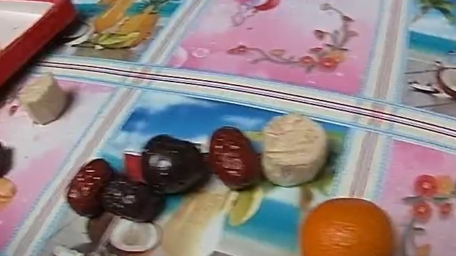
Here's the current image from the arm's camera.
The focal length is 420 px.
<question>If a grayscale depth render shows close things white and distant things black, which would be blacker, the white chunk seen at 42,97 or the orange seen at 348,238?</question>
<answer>the white chunk</answer>
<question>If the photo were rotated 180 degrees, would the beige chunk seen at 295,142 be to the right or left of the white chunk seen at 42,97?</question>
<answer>left</answer>
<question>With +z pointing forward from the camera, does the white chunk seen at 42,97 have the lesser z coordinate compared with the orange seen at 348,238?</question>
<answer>no</answer>
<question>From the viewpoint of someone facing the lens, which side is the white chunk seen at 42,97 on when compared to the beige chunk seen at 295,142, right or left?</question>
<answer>right</answer>
